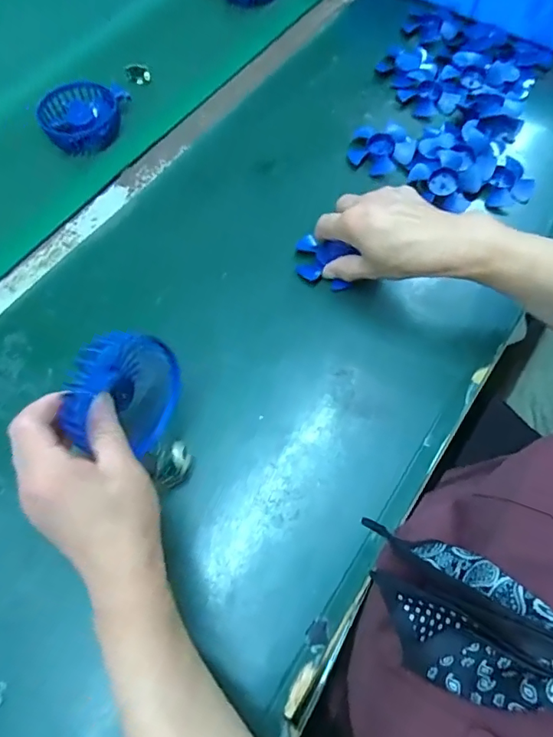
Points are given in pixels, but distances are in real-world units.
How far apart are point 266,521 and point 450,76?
561mm

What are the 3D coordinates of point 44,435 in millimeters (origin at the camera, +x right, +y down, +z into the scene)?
(-138, 40, 283)

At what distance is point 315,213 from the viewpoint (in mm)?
501

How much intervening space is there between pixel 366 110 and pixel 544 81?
238mm

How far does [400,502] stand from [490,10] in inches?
25.36

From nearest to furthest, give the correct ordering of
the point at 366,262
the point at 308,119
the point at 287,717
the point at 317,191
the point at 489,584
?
the point at 489,584 → the point at 287,717 → the point at 366,262 → the point at 317,191 → the point at 308,119

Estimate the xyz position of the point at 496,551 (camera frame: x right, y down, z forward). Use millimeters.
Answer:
(115, 95, 248)

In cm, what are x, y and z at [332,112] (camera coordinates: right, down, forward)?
(6.8, -30.8, 57.3)

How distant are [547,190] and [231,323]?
0.371 meters

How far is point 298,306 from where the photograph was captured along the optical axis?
0.461m

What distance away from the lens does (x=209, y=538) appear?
0.366m

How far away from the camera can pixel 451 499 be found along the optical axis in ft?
1.048

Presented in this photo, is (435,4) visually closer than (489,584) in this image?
No

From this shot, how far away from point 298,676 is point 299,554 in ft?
0.259

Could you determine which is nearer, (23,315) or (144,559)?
(144,559)

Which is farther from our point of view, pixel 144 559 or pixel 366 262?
pixel 366 262

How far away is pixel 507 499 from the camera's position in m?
0.262

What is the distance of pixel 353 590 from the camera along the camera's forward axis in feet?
1.159

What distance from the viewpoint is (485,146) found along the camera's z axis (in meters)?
0.518

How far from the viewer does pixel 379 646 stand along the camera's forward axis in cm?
27.1

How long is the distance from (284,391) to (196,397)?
7.8 cm

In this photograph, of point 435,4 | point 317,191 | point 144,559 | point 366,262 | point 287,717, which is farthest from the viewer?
point 435,4

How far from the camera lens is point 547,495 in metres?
0.246
